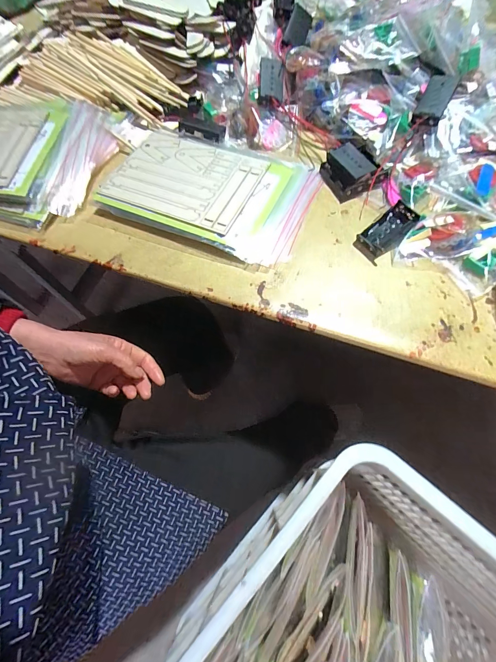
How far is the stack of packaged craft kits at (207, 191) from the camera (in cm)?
38.9
